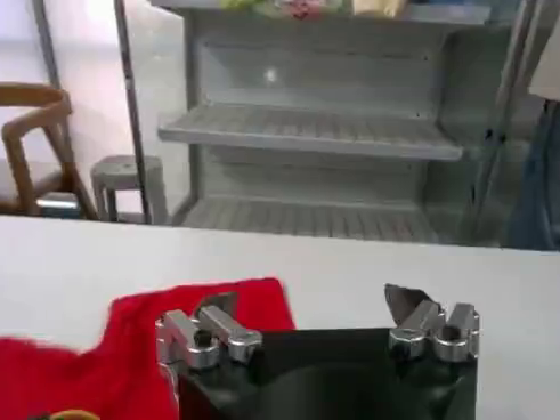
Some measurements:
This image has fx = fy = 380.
the red cloth located at (50, 366) or pixel (199, 287) in front: red cloth located at (50, 366)
pixel (487, 206) or pixel (105, 299) in front: pixel (105, 299)
pixel (140, 182) or pixel (0, 234) in front: pixel (0, 234)
pixel (154, 308) range from camera (inches): 13.2
true distance the red cloth located at (50, 366) to pixel (487, 206) (inches): 41.3
pixel (470, 299) depth (from camera) (inches): 13.8
